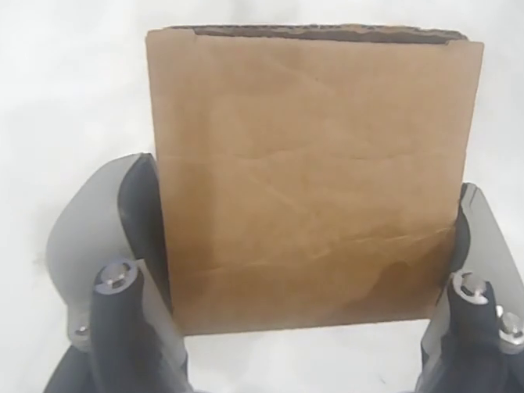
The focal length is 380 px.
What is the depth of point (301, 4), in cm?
25.5
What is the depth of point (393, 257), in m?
0.104
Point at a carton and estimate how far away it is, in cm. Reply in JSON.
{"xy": [307, 179], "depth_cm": 9.3}
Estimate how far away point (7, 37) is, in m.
0.201
